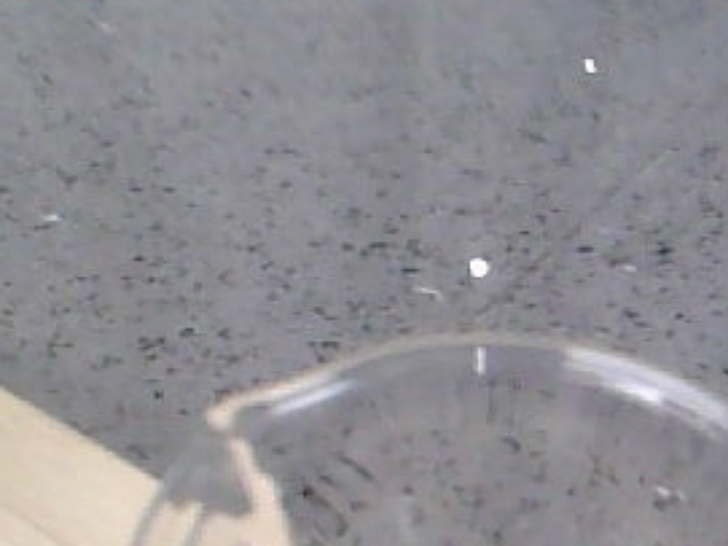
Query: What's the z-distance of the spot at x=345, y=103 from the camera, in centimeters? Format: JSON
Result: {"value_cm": 33.8}
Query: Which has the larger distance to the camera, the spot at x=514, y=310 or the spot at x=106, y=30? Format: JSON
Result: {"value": "spot at x=106, y=30"}
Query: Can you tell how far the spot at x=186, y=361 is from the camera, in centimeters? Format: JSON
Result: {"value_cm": 25.3}
